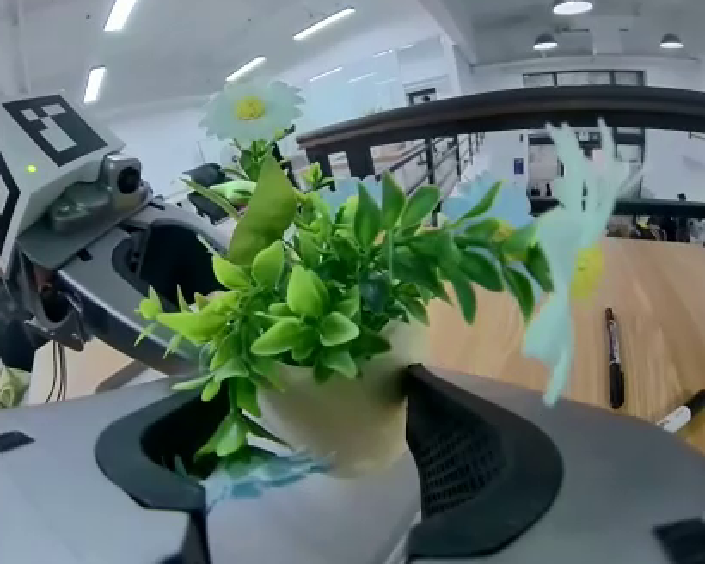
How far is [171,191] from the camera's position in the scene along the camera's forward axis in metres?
4.78

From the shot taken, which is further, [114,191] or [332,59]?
[332,59]

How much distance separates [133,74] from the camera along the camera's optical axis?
3201 mm

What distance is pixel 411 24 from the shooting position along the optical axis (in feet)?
10.62

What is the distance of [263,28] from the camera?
12.048 feet

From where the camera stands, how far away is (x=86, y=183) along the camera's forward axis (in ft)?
0.33

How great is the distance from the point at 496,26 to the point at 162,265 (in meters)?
7.61

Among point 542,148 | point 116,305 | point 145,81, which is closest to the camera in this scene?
point 116,305

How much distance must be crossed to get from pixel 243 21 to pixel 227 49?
1.21 m

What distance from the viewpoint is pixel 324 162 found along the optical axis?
0.72 m

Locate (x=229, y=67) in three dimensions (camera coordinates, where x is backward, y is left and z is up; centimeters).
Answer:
(-464.2, 295.7, 516.7)

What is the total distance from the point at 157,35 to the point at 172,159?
8.781ft

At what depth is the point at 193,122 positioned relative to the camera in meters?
4.78

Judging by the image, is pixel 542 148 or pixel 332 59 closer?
pixel 332 59

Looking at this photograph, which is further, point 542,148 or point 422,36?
point 542,148

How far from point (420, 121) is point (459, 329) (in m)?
0.45

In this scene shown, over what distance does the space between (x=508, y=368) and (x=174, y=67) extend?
7236 millimetres

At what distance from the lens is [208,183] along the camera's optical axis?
141.0cm

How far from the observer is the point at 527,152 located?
5753 mm

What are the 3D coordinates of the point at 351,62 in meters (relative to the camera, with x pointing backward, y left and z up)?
(-4.094, -0.068, 4.312)

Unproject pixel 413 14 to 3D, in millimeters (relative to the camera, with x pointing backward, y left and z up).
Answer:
(-3068, -1184, 4494)

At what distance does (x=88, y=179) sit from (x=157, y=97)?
6654 mm

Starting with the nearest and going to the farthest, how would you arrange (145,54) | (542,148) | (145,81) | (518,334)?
(518,334), (145,54), (145,81), (542,148)
